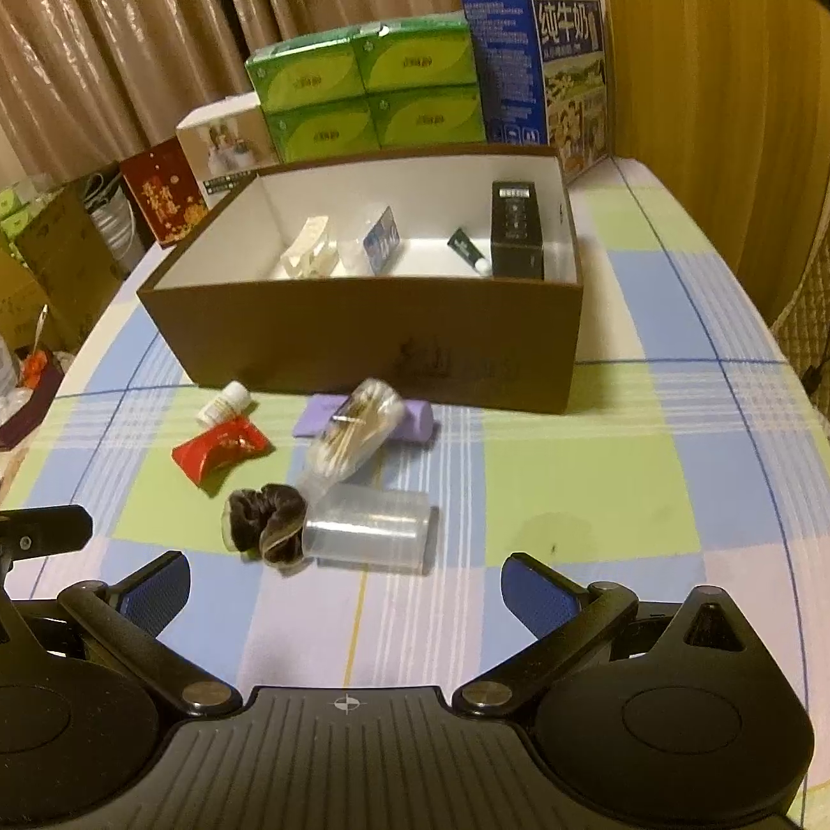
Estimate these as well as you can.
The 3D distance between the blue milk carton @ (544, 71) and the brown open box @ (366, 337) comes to 0.411 metres.
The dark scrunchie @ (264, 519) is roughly 0.052 metres across.
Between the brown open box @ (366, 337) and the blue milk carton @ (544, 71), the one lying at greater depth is the blue milk carton.
